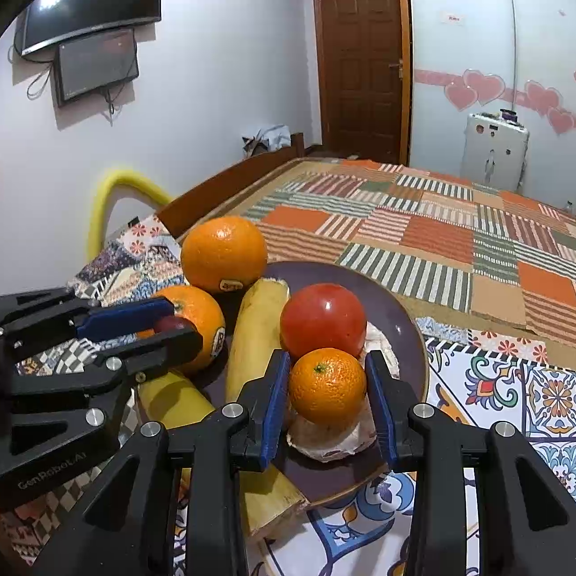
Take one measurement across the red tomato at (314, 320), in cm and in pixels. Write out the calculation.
Physical span ≈ 4.6 cm
Endpoints: (280, 322), (366, 319)
Span in the image = √((366 − 280)² + (322 − 319)²) = 86 px
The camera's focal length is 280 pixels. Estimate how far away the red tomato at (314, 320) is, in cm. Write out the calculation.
Distance = focal length × physical span / span in the image = 280 × 4.6 / 86 = 15.0 cm
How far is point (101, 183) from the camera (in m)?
0.829
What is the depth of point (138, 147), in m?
0.943
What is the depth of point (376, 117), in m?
2.087
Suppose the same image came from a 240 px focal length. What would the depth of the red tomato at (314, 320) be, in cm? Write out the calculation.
Distance = focal length × physical span / span in the image = 240 × 4.6 / 86 = 12.8 cm
